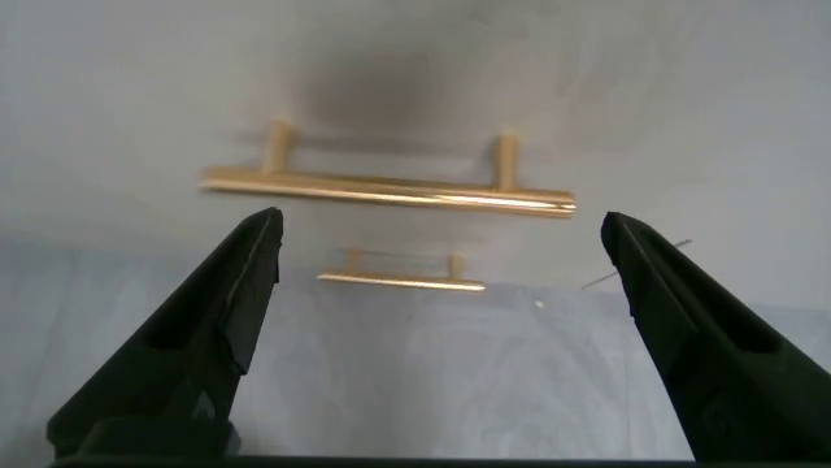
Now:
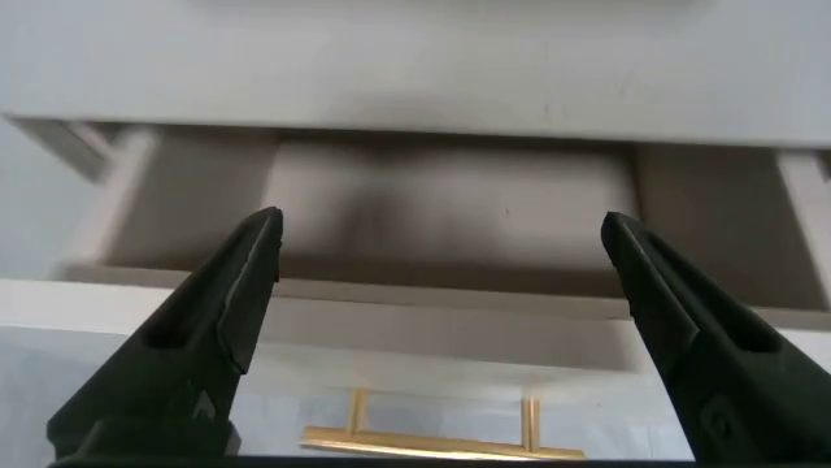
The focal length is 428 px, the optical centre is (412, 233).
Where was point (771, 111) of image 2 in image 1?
out of view
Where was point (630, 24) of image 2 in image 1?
out of view
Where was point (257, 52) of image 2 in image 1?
out of view
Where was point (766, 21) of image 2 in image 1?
out of view
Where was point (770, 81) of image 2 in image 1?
out of view
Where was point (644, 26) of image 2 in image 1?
out of view
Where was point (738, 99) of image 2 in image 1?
out of view
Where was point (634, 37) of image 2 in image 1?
out of view
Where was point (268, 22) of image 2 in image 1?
out of view
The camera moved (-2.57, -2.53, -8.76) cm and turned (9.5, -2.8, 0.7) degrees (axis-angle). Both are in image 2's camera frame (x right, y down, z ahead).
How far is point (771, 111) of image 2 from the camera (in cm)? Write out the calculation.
Match in image 1: out of view, so can't triangulate
Estimated depth ~ 17.7 cm
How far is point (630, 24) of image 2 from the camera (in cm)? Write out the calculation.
Match in image 1: out of view, so can't triangulate
Estimated depth ~ 14.5 cm
